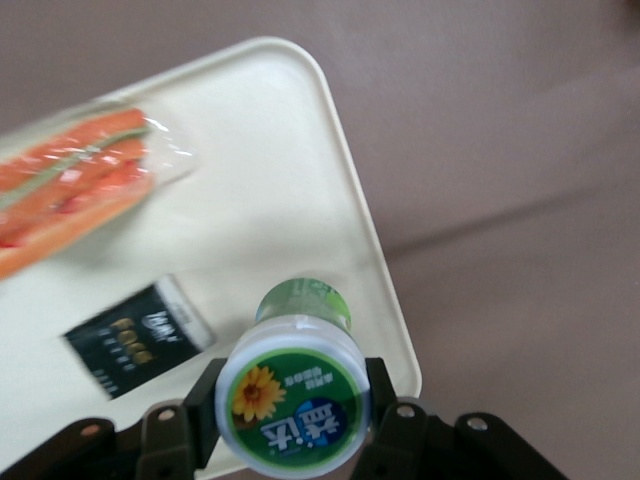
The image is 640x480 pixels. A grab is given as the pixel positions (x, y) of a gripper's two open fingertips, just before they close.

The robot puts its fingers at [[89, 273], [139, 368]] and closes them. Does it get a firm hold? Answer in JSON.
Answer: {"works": false, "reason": "finger_hits_object"}

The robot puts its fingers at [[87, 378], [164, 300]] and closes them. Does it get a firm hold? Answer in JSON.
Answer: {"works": false, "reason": "finger_hits_object"}

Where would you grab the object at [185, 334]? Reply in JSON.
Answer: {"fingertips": [[118, 281], [172, 376]]}

